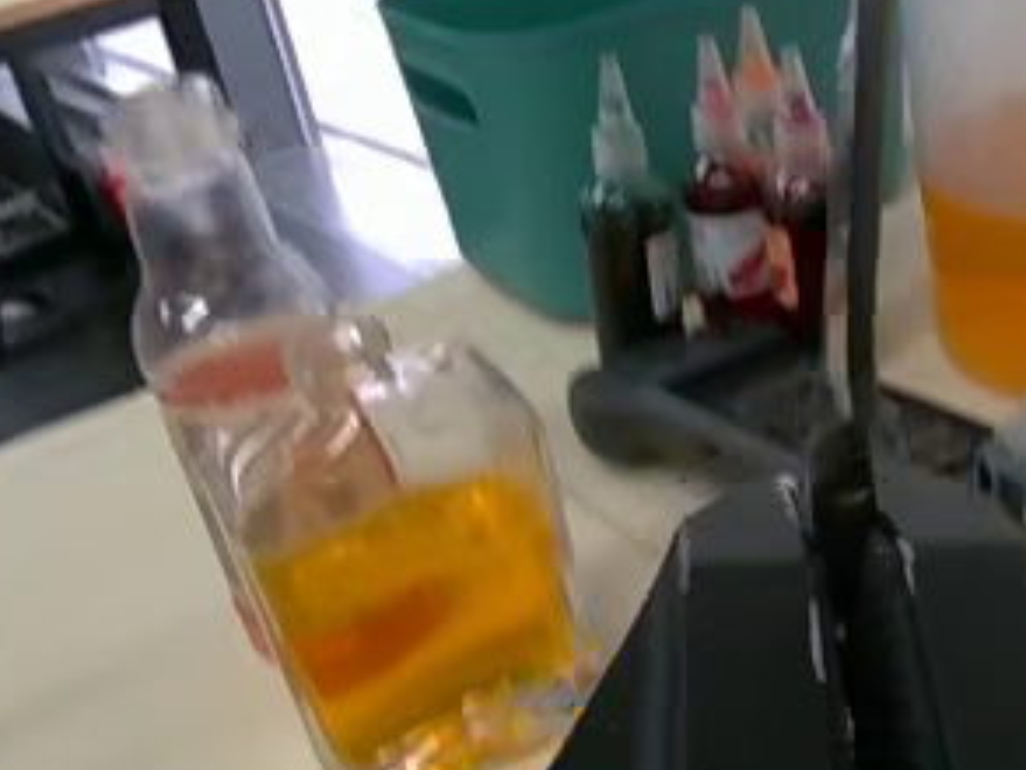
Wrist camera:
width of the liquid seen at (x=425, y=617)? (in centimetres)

roughly 8.0 centimetres

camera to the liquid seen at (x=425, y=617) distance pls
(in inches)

roughly 15.3 inches

